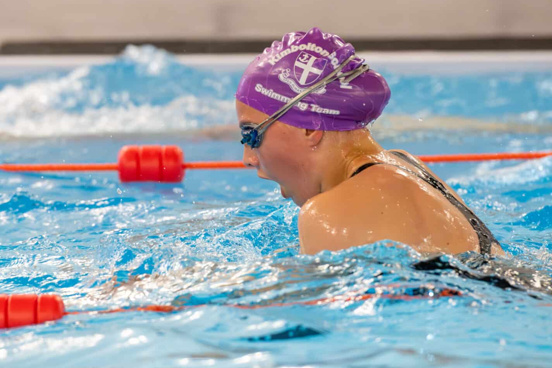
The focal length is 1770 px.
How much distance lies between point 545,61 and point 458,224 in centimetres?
1192

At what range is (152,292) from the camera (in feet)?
18.3

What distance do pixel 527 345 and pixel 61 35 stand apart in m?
17.3

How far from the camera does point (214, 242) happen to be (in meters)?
6.91

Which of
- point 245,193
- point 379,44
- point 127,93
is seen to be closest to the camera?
point 245,193

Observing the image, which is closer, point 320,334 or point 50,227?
point 320,334

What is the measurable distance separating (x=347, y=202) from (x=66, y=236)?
286 centimetres

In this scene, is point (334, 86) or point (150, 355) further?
point (334, 86)

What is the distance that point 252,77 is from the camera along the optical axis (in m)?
5.65

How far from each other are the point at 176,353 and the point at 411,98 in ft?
35.2

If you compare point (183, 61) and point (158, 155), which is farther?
point (183, 61)

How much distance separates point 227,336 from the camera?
486 cm

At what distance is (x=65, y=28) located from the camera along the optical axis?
21812mm

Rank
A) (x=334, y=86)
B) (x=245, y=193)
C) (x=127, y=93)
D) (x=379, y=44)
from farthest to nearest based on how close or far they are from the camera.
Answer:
(x=379, y=44), (x=127, y=93), (x=245, y=193), (x=334, y=86)

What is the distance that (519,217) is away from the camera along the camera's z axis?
26.9 ft

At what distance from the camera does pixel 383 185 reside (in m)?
5.17

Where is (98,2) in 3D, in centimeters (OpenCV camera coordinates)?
(-232, -237, 2320)

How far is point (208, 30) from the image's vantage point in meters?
21.3

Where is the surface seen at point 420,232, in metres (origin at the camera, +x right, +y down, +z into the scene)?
(0.42, 0.14, 5.11)

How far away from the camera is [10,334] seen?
16.7 feet

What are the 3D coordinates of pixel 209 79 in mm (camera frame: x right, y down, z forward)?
(-612, -969, 16382)

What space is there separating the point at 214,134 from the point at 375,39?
8350 mm

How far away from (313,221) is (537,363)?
1015 mm
